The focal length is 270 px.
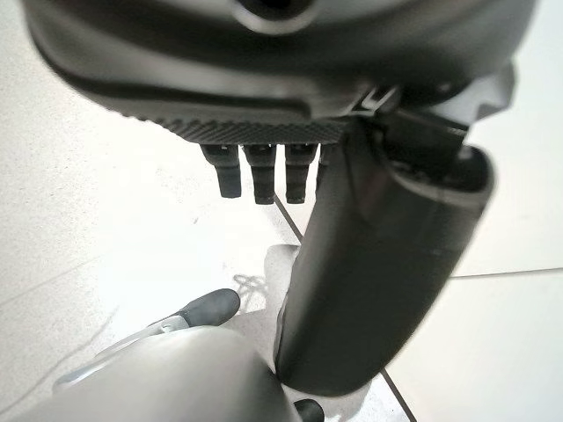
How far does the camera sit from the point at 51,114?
2.132 ft

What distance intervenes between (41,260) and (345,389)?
0.70 metres

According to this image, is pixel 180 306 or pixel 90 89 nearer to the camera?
pixel 90 89

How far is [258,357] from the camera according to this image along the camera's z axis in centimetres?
12.1

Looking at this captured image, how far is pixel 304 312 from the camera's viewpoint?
77mm

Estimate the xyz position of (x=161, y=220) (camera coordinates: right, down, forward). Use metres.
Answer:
(-0.308, -0.008, 0.635)

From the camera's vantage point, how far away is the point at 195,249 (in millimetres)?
634

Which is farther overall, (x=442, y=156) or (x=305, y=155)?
(x=305, y=155)

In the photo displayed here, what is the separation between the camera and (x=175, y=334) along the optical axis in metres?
0.12

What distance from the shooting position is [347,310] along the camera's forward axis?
0.227 feet

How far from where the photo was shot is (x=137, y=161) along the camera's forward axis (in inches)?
26.44

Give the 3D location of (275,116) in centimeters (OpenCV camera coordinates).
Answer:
(-0.4, -2.4, 6.0)

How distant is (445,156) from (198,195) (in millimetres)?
694

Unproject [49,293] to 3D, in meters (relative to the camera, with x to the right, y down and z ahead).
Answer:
(-0.484, 0.138, 0.538)

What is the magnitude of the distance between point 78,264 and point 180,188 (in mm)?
265

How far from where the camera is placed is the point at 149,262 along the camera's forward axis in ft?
1.97

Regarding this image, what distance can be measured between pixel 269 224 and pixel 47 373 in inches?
21.16

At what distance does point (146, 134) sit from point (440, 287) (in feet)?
2.66

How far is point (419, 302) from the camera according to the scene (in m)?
0.06

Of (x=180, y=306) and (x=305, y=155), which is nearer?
(x=305, y=155)

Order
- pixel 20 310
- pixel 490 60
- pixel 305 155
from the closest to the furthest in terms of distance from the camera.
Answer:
pixel 490 60 → pixel 305 155 → pixel 20 310

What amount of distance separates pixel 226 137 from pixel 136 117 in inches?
0.97

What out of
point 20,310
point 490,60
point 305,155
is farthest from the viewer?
point 20,310
